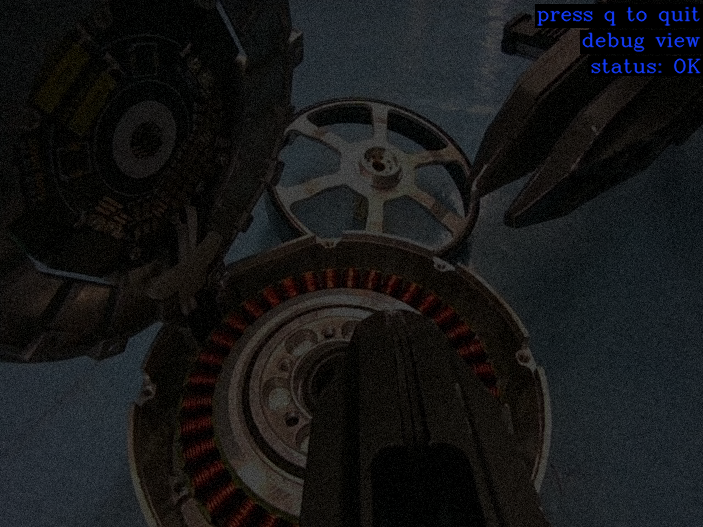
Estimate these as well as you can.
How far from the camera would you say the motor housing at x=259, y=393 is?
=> 104 millimetres
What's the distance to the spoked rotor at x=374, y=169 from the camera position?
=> 157 millimetres
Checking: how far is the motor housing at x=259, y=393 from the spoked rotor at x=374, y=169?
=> 90 millimetres
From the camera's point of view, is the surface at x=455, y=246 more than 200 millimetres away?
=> no
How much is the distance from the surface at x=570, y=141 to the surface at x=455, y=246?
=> 60 millimetres
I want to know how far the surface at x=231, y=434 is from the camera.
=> 100 millimetres
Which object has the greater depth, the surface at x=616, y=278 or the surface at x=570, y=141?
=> the surface at x=616, y=278
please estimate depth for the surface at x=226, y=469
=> 96 millimetres
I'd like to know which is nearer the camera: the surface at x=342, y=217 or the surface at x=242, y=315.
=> the surface at x=242, y=315
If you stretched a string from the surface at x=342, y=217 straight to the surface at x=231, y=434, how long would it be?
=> 107 millimetres
